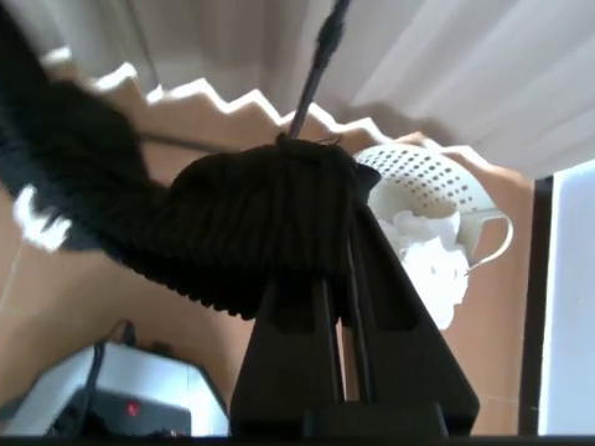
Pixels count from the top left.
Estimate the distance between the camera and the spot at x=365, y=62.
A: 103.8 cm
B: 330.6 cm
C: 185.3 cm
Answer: A
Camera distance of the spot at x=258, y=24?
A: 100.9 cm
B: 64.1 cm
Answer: A
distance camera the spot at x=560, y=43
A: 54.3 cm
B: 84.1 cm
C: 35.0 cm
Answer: B
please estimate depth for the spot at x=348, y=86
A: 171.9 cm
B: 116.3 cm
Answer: B
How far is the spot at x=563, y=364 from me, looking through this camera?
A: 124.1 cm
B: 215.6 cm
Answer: A
